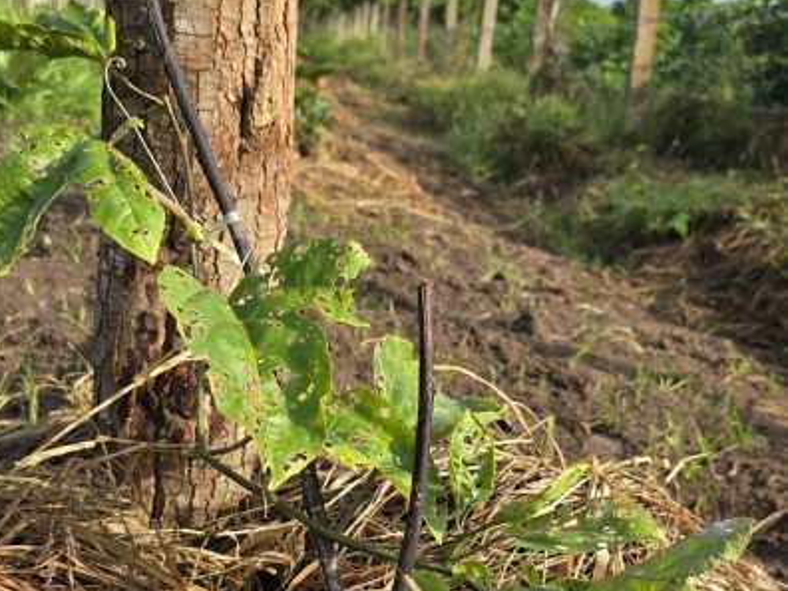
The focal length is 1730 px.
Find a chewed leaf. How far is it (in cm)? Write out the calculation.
Location: (289, 385)
Edges: (279, 291), (295, 470)
Apparent span = √((295 − 279)² + (470 − 291)²) = 180 px
Physical span ≈ 9.2 cm
Distance from the camera = focal length × physical span / apparent span = 1730 × 9.2 / 180 = 88.4 cm
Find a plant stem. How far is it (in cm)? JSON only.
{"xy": [412, 504], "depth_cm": 89.6}
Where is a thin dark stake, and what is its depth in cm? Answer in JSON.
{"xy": [253, 267], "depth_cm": 101.1}
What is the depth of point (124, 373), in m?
1.149
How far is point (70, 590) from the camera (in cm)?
103.3
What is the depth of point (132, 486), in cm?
113.7
